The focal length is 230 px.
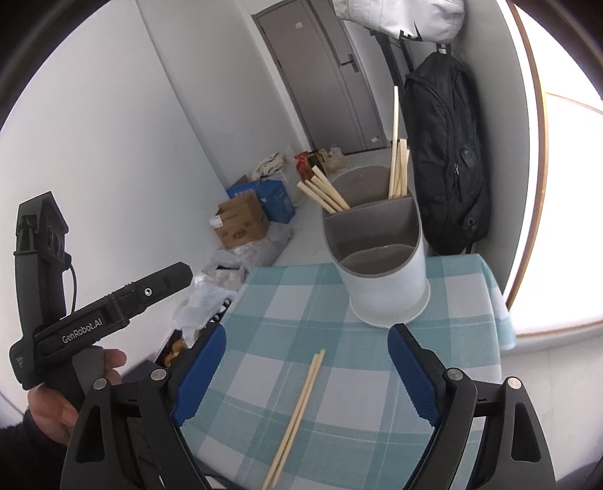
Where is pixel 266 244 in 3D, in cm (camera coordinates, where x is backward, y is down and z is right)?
(-123.2, -9.7, -22.4)

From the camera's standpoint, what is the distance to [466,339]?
0.733 ft

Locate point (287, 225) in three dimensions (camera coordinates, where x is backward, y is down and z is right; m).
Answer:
(-1.388, -0.220, -0.127)

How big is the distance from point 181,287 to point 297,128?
2616 millimetres

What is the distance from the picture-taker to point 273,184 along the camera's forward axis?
144.3 cm

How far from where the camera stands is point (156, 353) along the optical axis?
0.90 m

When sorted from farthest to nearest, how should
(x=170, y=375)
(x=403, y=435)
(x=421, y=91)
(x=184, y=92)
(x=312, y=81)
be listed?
(x=312, y=81) > (x=184, y=92) > (x=421, y=91) > (x=403, y=435) > (x=170, y=375)

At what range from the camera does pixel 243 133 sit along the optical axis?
1.56 m

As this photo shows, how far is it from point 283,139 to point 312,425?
233.9 cm

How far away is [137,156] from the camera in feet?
2.72

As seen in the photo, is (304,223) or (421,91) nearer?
(421,91)

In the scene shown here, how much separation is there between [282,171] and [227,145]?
45.2 cm

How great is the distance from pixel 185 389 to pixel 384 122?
8.436 ft

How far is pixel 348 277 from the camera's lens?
24.7 centimetres

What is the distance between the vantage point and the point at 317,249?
121.7 cm

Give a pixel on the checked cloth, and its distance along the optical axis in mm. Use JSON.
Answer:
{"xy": [358, 396], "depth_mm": 230}

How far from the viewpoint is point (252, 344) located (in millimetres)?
345

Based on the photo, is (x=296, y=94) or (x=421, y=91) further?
(x=296, y=94)
